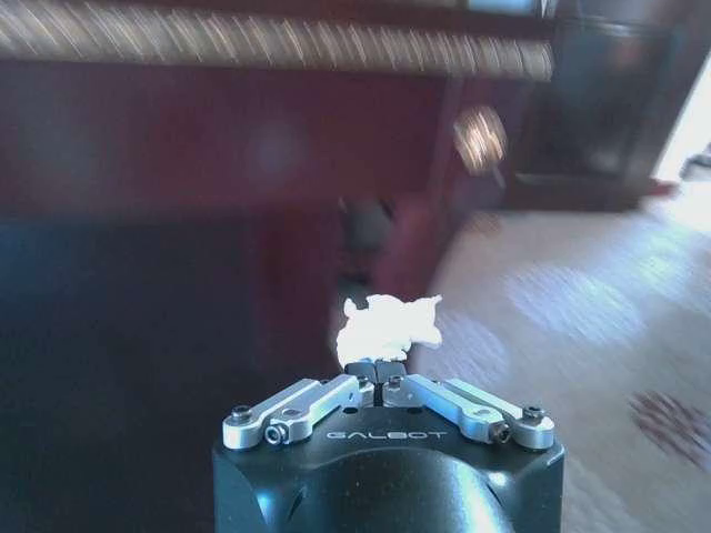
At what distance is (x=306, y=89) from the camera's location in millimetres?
298

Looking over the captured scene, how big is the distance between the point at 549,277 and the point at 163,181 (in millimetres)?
1523

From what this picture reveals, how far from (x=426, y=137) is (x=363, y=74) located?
0.075 m

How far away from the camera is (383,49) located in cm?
29.9

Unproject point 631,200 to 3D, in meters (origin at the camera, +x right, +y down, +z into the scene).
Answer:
(1.368, -0.335, 2.102)

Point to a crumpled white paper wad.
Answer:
(386, 327)

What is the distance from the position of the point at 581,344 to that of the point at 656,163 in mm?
1285

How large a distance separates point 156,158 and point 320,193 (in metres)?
0.122

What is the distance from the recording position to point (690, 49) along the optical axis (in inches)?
69.62

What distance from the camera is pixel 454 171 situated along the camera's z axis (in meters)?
0.378

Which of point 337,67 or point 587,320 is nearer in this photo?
point 337,67

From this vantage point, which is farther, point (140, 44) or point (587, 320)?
point (587, 320)

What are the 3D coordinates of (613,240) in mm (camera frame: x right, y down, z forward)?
(1136, -124, 1865)

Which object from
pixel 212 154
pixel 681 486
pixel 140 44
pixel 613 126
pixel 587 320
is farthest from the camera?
pixel 613 126

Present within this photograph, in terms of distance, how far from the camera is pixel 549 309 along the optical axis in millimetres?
1400

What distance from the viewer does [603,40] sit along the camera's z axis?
1.705 meters

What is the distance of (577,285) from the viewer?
1529 mm

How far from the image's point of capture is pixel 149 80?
0.265m
